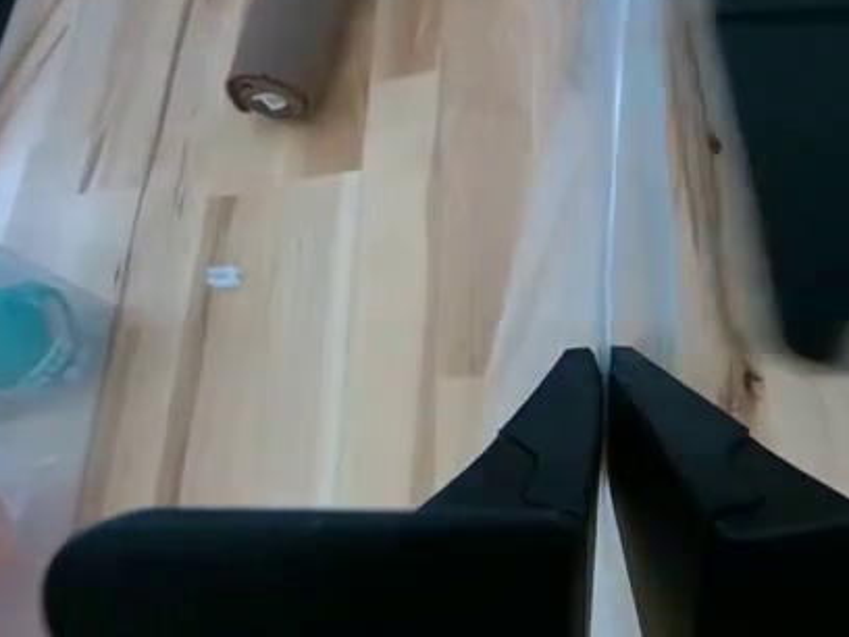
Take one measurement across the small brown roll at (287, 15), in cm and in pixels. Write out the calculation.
Physical span ≈ 4.8 cm
Edges: (249, 4), (343, 32)
Span in the image = √((343 − 249)² + (32 − 4)²) = 98 px
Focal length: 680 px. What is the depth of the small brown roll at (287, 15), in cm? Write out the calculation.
Depth = focal length × physical span / span in the image = 680 × 4.8 / 98 = 33.3 cm
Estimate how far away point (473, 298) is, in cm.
29.6
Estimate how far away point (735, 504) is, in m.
0.058
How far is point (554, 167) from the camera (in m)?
0.313
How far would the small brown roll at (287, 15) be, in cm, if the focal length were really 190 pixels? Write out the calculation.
Depth = focal length × physical span / span in the image = 190 × 4.8 / 98 = 9.3 cm
